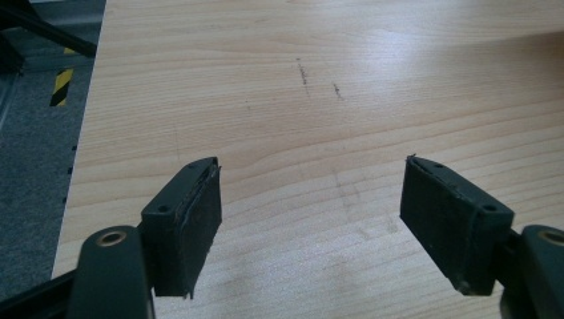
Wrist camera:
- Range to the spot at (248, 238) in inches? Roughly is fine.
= 6
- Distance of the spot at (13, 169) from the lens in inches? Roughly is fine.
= 36
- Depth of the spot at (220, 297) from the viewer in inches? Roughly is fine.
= 5
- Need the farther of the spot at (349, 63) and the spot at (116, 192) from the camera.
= spot at (349, 63)
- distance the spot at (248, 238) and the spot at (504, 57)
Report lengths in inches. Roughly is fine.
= 10
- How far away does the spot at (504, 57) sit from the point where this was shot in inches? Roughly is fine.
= 10
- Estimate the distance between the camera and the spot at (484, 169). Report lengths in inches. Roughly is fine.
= 7
